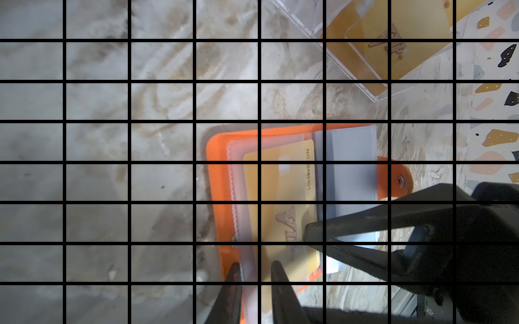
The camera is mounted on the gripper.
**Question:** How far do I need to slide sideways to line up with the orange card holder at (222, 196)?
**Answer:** 1.6 centimetres to the left.

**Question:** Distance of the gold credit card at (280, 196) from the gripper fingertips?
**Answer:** 4.1 centimetres.

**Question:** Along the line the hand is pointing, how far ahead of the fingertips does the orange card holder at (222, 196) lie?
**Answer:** 1.2 centimetres.

